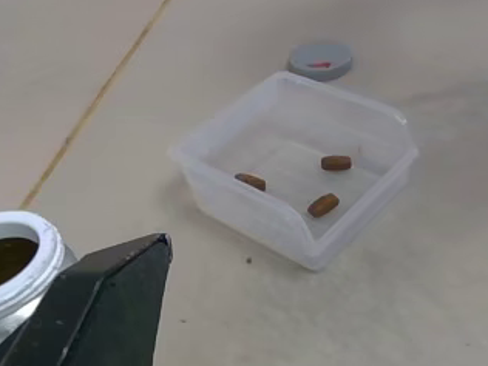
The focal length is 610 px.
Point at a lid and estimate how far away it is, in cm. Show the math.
Position in the image: (323, 57)
Endpoints: (288, 62), (352, 62)
Span in pixels = 352 - 288 = 64 px
True span ≈ 4.9 cm
Distance = focal length × true span / span in pixels = 610 × 4.9 / 64 = 46.7 cm
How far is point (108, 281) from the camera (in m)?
0.076
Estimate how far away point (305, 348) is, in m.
0.282
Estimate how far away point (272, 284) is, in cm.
30.9
